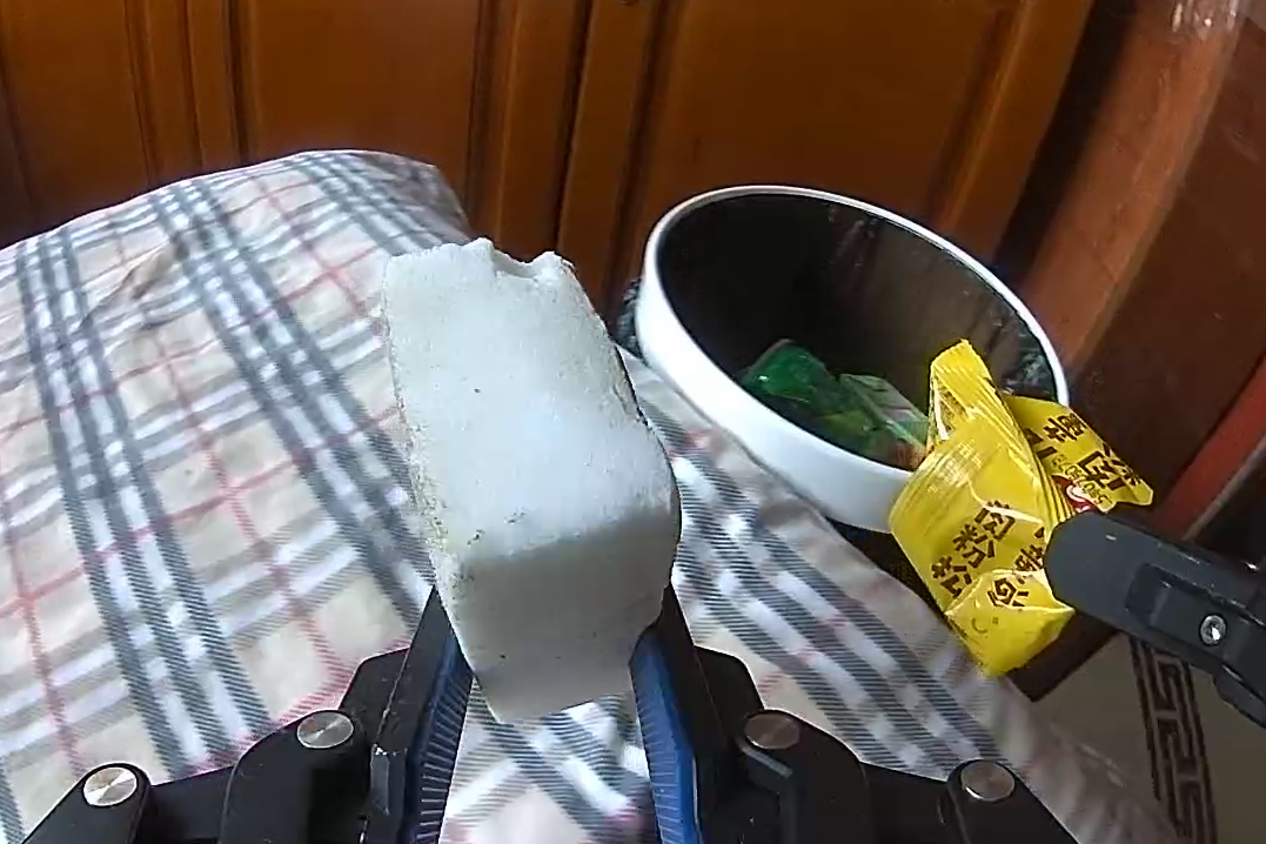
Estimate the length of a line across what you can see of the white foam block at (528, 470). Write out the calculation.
Real span ≈ 2.7 cm
Edges: (415, 499), (656, 438)
Span in the image = √((656 - 415)² + (499 - 438)²) = 249 px
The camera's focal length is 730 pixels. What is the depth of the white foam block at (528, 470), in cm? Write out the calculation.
Distance = focal length · real span / span in the image = 730 · 2.7 / 249 = 7.9 cm
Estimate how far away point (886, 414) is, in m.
0.334
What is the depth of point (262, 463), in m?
0.226
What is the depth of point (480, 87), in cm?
66.4
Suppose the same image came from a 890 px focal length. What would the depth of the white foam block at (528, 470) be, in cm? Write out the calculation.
Distance = focal length · real span / span in the image = 890 · 2.7 / 249 = 9.7 cm
